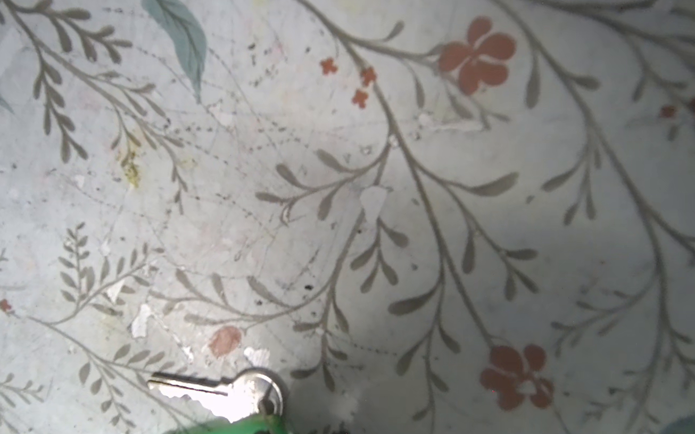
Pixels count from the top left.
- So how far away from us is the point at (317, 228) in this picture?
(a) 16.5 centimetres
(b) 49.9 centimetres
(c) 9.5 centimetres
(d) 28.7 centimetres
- c
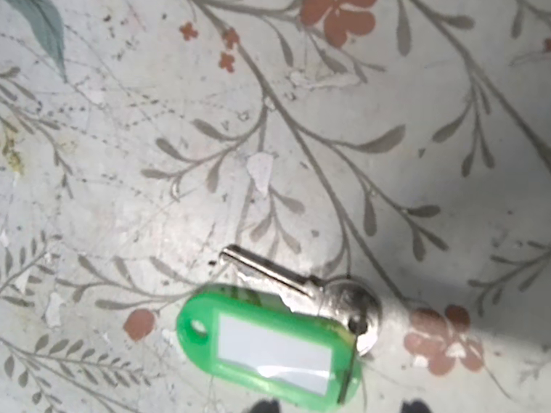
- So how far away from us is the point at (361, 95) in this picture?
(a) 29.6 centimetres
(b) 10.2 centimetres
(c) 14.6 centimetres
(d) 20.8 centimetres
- b
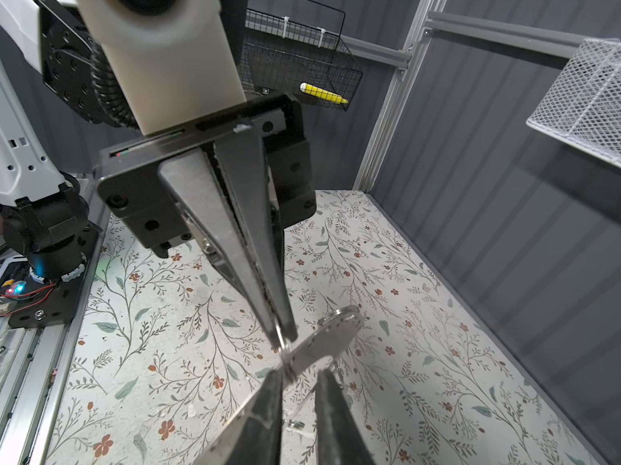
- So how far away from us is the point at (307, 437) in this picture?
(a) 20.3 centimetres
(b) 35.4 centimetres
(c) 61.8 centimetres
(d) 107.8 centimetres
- b
